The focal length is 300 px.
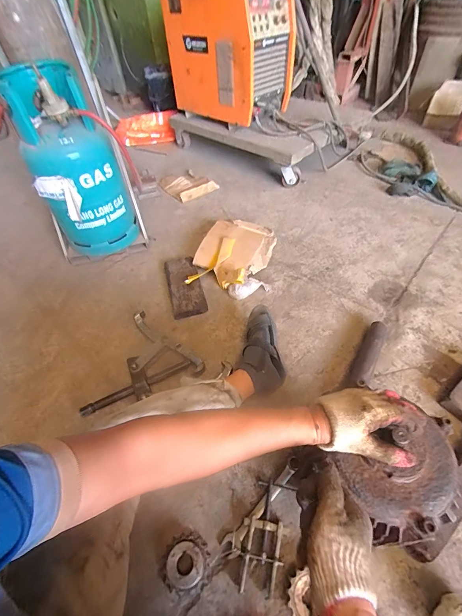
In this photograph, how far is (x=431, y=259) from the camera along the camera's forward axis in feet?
3.84

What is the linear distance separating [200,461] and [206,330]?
65.6 centimetres

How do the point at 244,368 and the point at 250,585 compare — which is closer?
the point at 250,585

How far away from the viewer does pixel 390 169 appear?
1.60 meters

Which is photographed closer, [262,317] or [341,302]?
[262,317]

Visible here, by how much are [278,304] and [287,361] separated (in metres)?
0.23

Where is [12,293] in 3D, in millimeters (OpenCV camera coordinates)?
(-899, -57, 1212)

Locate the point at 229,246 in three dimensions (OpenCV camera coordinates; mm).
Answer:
(-7, -241, 1181)

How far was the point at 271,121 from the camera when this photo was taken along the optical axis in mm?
1782

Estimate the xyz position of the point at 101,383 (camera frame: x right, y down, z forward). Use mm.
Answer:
(-385, 223, 863)

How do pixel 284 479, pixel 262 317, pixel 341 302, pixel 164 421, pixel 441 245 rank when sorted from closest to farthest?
1. pixel 164 421
2. pixel 284 479
3. pixel 262 317
4. pixel 341 302
5. pixel 441 245

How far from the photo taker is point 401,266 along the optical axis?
1.15m

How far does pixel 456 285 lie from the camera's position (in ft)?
3.51

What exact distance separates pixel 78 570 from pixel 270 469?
16.60 inches

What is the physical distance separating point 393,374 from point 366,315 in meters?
0.22

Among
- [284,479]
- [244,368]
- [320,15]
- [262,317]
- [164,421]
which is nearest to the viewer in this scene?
[164,421]

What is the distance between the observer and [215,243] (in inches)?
47.21

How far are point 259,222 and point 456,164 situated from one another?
1310 mm

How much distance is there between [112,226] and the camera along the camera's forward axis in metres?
1.17

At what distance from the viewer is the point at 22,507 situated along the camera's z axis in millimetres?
226

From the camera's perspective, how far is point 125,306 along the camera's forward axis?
1121mm

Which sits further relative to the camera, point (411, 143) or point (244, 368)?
point (411, 143)

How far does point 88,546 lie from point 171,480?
0.739 feet
